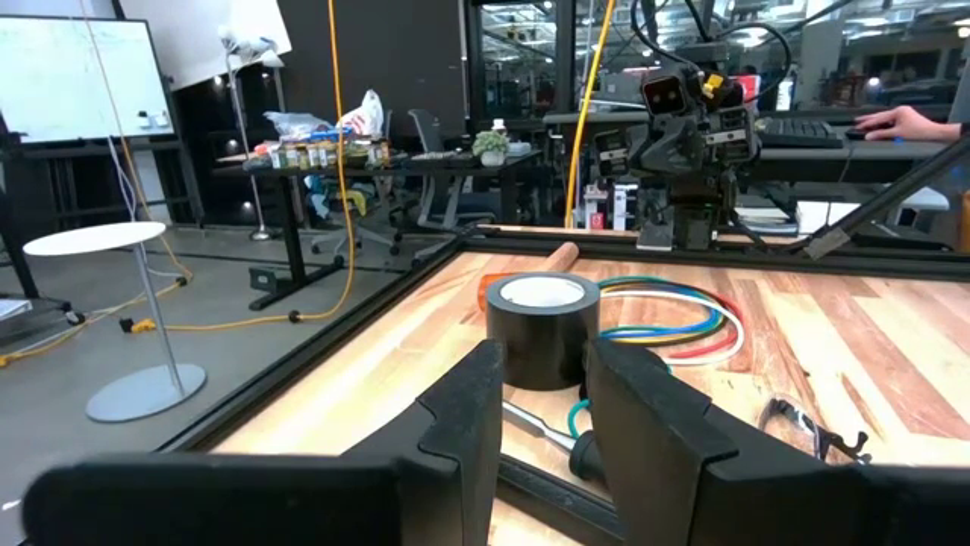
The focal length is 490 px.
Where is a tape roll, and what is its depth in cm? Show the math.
Location: (550, 331)
Opposite edges: (487, 332), (597, 332)
Span in pixels = 597 - 487 = 110 px
Actual span ≈ 9.7 cm
Distance = focal length · actual span / span in pixels = 490 · 9.7 / 110 = 43.2 cm
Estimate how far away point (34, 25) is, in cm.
347.2
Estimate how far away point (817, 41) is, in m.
3.113
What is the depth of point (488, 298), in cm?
43.8
